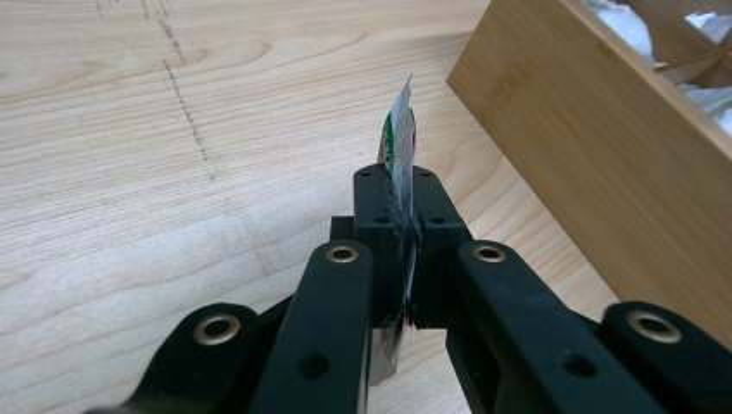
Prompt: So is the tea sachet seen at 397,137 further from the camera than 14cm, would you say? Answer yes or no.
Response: No.

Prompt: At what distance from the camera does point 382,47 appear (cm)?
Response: 23.2

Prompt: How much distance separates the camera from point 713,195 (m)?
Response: 0.136

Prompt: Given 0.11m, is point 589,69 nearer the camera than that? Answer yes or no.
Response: No.

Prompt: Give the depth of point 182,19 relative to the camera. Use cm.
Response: 19.9

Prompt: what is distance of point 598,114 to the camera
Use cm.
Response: 16.2

